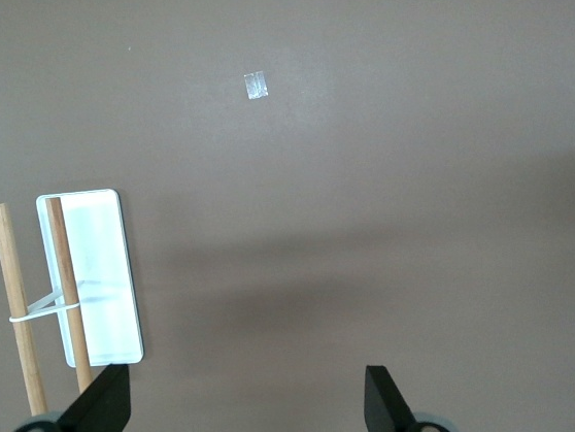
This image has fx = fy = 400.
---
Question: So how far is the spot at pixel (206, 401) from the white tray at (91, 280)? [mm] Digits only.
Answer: 234

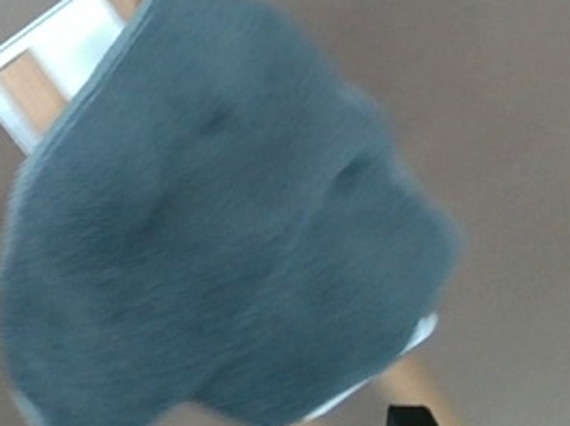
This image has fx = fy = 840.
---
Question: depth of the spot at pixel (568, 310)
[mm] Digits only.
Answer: 467

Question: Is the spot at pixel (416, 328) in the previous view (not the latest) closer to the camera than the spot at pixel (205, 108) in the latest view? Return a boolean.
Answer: False

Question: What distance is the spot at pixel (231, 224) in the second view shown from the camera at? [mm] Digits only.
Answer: 269

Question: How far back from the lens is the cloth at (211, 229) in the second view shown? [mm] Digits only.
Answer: 268

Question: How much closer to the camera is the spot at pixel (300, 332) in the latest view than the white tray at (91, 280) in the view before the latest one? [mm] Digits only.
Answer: 233

